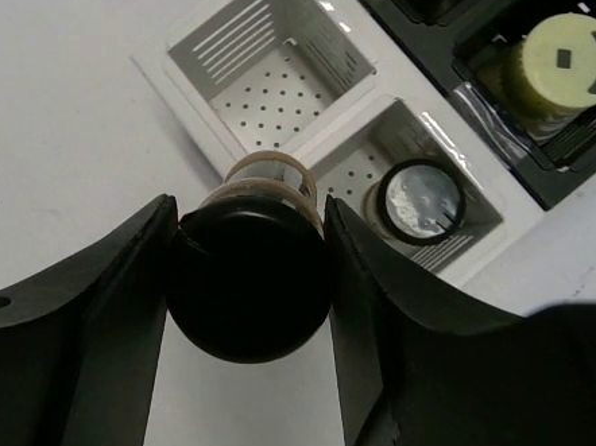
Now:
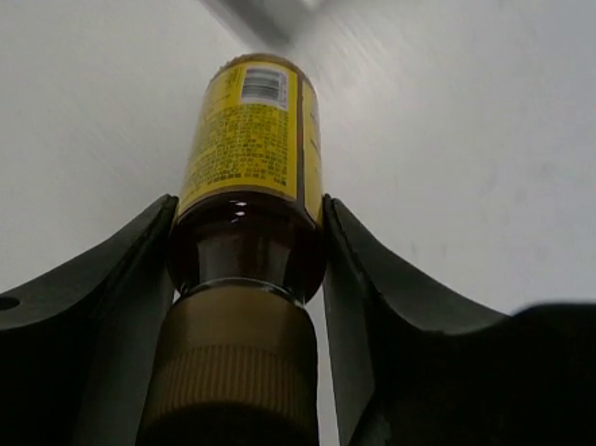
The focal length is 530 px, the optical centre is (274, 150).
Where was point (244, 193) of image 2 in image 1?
moved
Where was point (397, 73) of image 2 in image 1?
hidden
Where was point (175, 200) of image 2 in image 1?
on the gripper
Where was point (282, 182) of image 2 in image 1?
moved
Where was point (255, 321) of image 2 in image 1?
moved
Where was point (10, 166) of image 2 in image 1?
hidden
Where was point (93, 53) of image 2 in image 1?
hidden
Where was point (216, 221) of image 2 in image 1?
moved
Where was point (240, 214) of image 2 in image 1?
moved
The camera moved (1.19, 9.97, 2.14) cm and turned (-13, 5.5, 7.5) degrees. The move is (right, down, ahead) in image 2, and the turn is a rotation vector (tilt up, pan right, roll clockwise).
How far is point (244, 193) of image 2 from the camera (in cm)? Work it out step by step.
Same point in image 1: it moved, so can't triangulate
Estimated depth ~ 12.6 cm
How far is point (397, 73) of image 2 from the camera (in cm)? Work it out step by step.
Same point in image 1: hidden, so can't triangulate
Estimated depth ~ 36.4 cm
